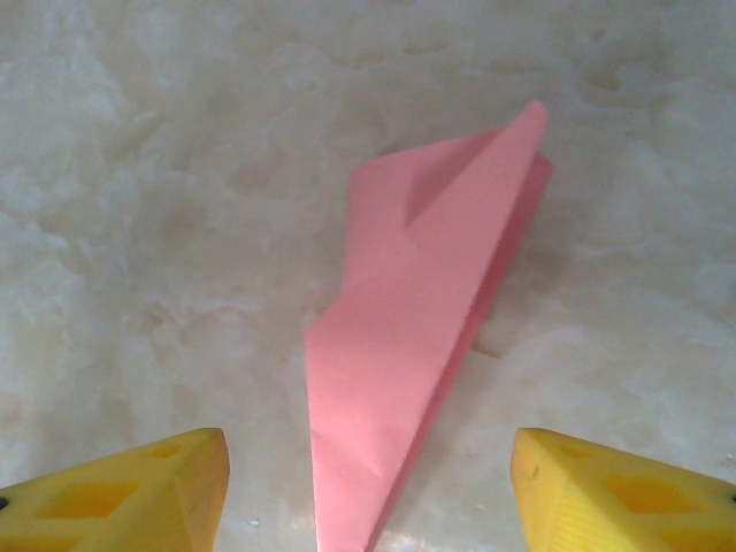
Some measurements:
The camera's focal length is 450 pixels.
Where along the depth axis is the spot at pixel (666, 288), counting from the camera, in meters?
~0.160 m.
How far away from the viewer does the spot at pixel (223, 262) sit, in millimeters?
~219 mm.
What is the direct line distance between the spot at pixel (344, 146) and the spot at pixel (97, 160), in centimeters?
~14.7 cm.
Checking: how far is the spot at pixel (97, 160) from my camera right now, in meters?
~0.249 m.
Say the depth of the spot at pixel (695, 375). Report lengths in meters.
~0.156 m.
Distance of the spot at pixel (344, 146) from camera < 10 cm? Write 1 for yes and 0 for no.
0
